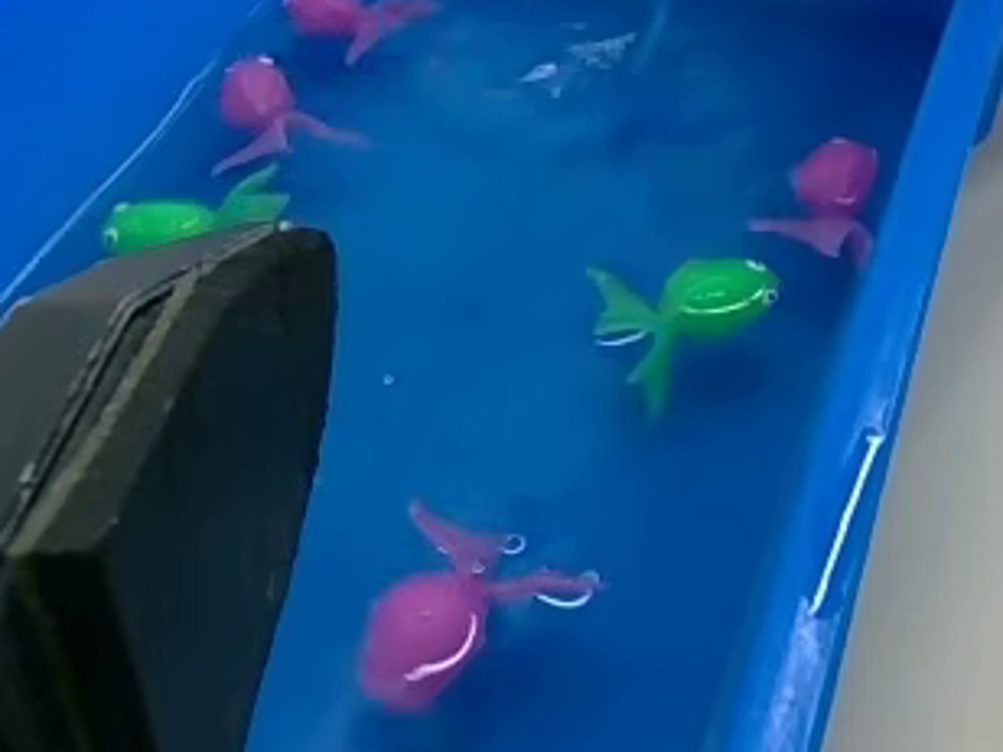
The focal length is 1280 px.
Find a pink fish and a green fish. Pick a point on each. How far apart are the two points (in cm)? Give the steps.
Pink fish: pixel (258, 105), depth ≈ 29.8 cm
Green fish: pixel (138, 219), depth ≈ 27.1 cm
Difference across the image ≈ 3.4 cm
Depth difference = 29.8 − 27.1 = 2.7 cm
Distance = √(difference across the image² + depth difference²) = √(3.4² + 2.7²) = 4.3 cm
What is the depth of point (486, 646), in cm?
20.5
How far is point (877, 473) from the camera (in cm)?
16.3
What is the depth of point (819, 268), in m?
0.26
